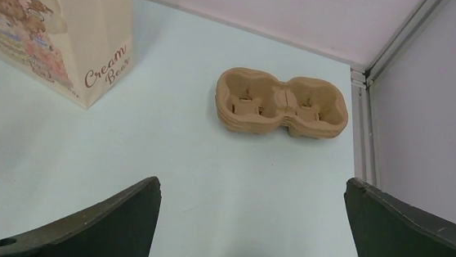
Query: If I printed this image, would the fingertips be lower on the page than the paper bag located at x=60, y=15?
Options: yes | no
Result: yes
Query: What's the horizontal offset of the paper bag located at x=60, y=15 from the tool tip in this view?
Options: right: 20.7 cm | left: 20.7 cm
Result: left: 20.7 cm
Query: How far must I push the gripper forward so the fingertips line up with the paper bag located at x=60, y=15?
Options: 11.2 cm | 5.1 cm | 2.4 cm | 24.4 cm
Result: 24.4 cm
